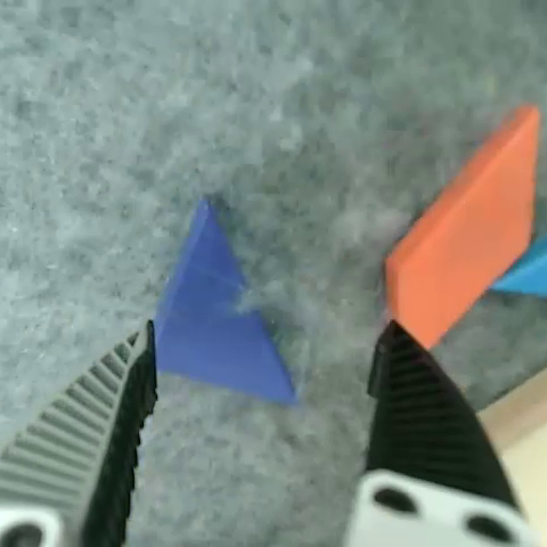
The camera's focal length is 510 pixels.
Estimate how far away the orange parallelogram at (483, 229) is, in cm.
13.6
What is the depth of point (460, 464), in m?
0.08
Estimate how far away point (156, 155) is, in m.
0.13
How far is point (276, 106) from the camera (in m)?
0.12
